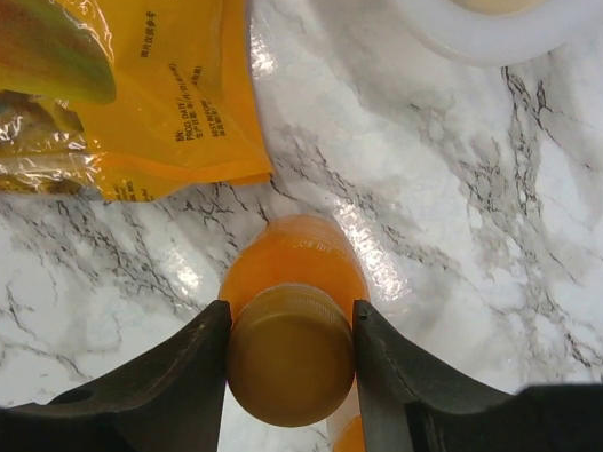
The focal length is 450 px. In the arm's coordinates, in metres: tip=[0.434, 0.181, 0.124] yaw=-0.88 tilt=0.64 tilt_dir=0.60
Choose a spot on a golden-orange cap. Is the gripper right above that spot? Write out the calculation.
Golden-orange cap: at (290, 358)
Going straight down, the gripper lands at: (291, 311)
Gap right in the picture: about -0.001 m
Gap up in the picture: about -0.006 m
Picture right, in the arm's axes = (cos(yaw), sin(yaw)) = (cos(-0.88), sin(-0.88)) = (0.637, -0.771)
Picture up, in the arm's axes = (-sin(yaw), cos(yaw)) = (0.771, 0.637)
Move = gap right * picture right + gap up * picture up = -0.001 * (0.637, -0.771) + (-0.006) * (0.771, 0.637) = (-0.005, -0.003) m
Goal = tip + move = (0.434, 0.181) + (-0.005, -0.003) = (0.429, 0.178) m
Length of the move = sqrt((-0.005)^2 + (-0.003)^2) = 0.006 m
Lined up (within 0.02 m)? 0.006 < 0.02, so yes
